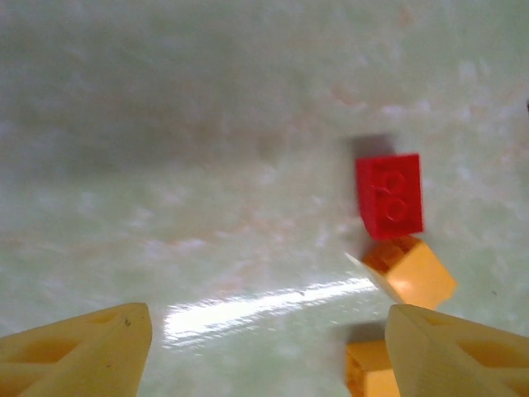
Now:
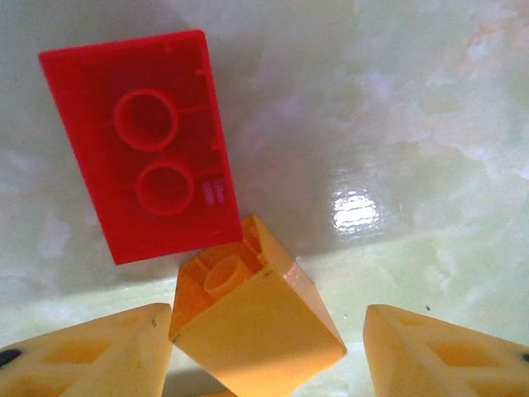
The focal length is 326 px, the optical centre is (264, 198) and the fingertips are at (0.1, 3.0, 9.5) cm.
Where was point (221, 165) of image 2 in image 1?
[418, 205]
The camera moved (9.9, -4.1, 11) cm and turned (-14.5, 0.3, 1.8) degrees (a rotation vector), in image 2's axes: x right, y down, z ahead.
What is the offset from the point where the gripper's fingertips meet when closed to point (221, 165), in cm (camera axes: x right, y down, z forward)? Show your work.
Same point in image 1: (418, 205)
Lens distortion: small
Without the rotation = (418, 205) rotated by (14.5, -0.3, -1.8) degrees = (419, 116)
Disparity in x = 419 - 221 = 198 px
Pixels from centre = 419 - 264 = 155 px
Depth = (focal length · move right - pixels from centre · move ahead) / disparity = (326 · 9.9 - 155 · 11) / 198 = (3227.4 - 1705) / 198 = 1522.4 / 198 = 7.7 cm
Right of the camera = (x - centre x) · depth / focal length = (221 - 264) · 7.7 / 326 = -1.0 cm
Down from the camera = (y - centre y) · depth / focal length = (165 - 198) · 7.7 / 326 = -0.8 cm
Offset = (right, down, depth) - fingertips = (-1.0, -0.8, 7.7) - (0.1, 3.0, 9.5) = (-1.1, -3.8, -1.8) cm
Is that point where the fingertips would close? no
